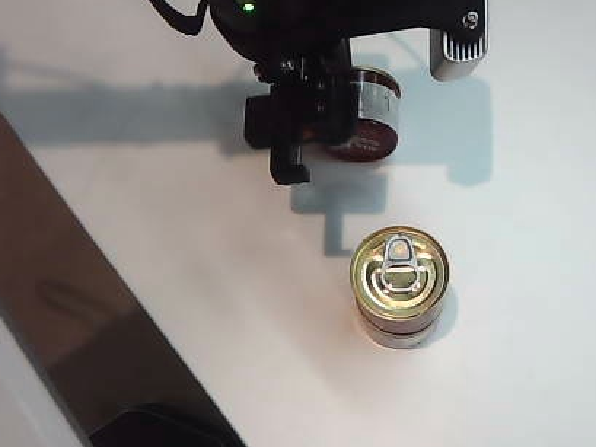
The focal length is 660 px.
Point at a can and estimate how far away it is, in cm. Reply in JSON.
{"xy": [400, 273], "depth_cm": 35.8}
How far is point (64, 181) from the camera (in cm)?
45.0
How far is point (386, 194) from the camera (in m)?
0.447
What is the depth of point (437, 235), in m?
0.439
